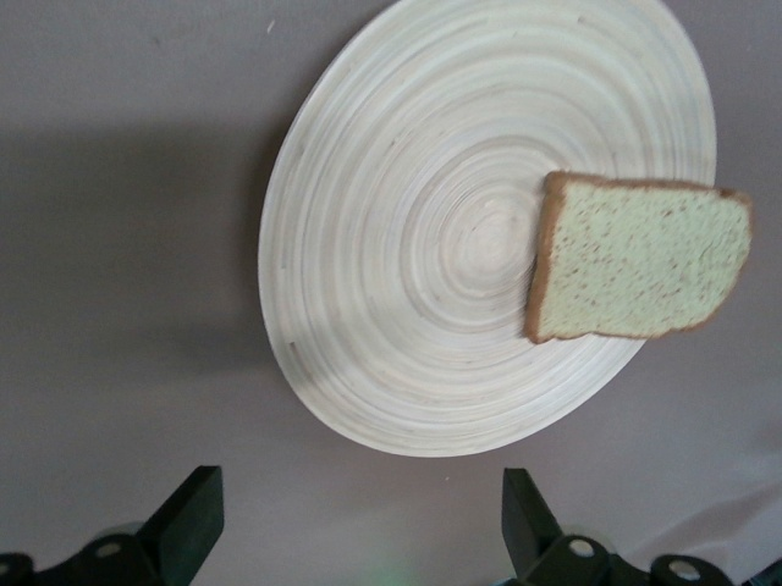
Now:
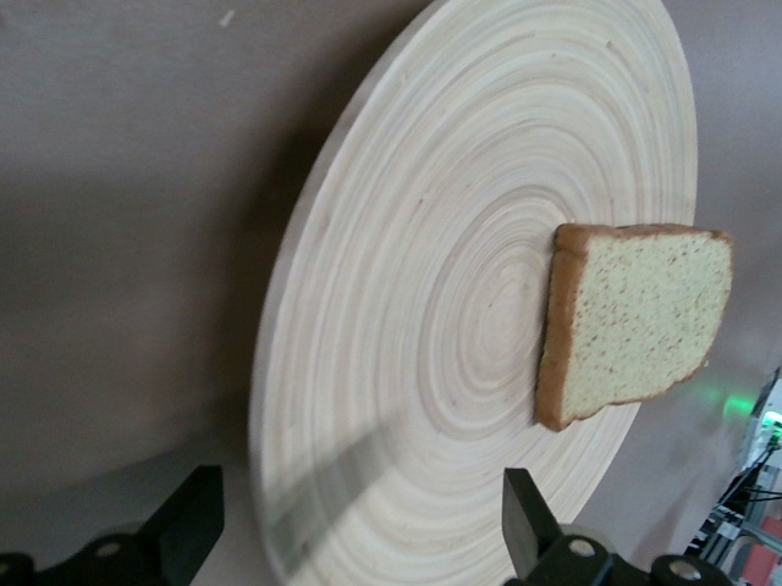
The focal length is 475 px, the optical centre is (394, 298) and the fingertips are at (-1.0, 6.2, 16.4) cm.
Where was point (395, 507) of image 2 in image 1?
[376, 356]
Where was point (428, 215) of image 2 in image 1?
[402, 152]
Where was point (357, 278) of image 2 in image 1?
[336, 189]
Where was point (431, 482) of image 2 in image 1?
[412, 350]
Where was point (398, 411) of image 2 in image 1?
[382, 290]
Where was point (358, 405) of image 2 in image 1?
[344, 276]
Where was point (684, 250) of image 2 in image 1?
[683, 205]
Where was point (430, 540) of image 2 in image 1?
[407, 390]
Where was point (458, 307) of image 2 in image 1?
[439, 224]
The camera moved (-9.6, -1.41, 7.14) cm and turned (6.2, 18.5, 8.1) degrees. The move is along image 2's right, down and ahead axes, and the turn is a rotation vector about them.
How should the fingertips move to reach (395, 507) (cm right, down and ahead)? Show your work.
Match in image 1: (376, 356)
Lens distortion: small
Without the rotation = (376, 356) rotated by (-6.2, -18.5, -8.1) degrees = (226, 429)
Shift in x = 226 − 395 = -169 px
Pixels from centre = 226 − 394 = -168 px
Depth = (focal length × move right − pixels from centre × move ahead) / shift = (475 × (-9.6) − (-168) × 7.14) / (-169) = (-4560 − (-1199.52)) / (-169) = -3360.48 / (-169) = 19.9 cm
Right of the camera = (x − centre x) × depth / focal length = (395 − 394) × 19.9 / 475 = 0.0 cm
Down from the camera = (y − centre y) × depth / focal length = (507 − 298) × 19.9 / 475 = 8.8 cm
From the fingertips = (right, down, depth) − fingertips = (0.0, 8.8, 19.9) − (-1.0, 6.2, 16.4) = (1.0, 2.6, 3.5) cm
Is that point where the fingertips would close? no
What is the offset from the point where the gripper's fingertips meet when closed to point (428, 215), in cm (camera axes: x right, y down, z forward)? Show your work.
Match in image 1: (402, 152)
Lens distortion: small
Without the rotation = (402, 152) rotated by (-6.2, -18.5, -8.1) degrees = (228, 212)
Shift in x = 228 − 428 = -200 px
Pixels from centre = 228 − 394 = -166 px
Depth = (focal length × move right − pixels from centre × move ahead) / shift = (475 × (-9.6) − (-166) × 7.14) / (-200) = (-4560 − (-1185.24)) / (-200) = -3374.76 / (-200) = 16.9 cm
Right of the camera = (x − centre x) × depth / focal length = (428 − 394) × 16.9 / 475 = 1.2 cm
Down from the camera = (y − centre y) × depth / focal length = (215 − 298) × 16.9 / 475 = -3.0 cm
From the fingertips = (right, down, depth) − fingertips = (1.2, -3.0, 16.9) − (-1.0, 6.2, 16.4) = (2.2, -9.2, 0.5) cm
Is that point where the fingertips would close? no
